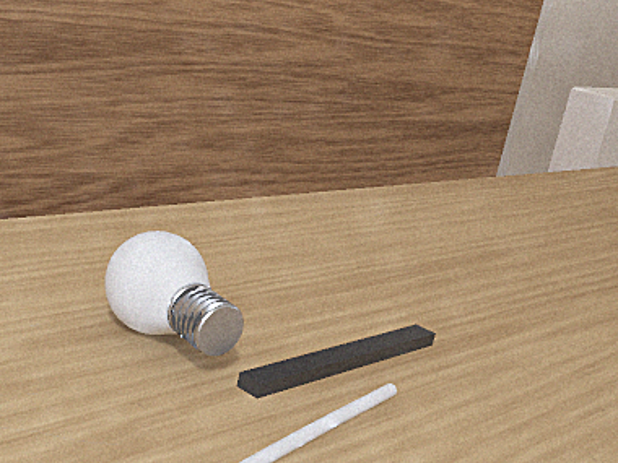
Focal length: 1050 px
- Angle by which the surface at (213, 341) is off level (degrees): 90°
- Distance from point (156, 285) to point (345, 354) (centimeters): 10.2 cm
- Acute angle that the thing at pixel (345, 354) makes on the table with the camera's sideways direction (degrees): 50°
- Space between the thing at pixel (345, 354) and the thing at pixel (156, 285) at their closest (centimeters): 1.0 cm
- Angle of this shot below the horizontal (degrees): 16°
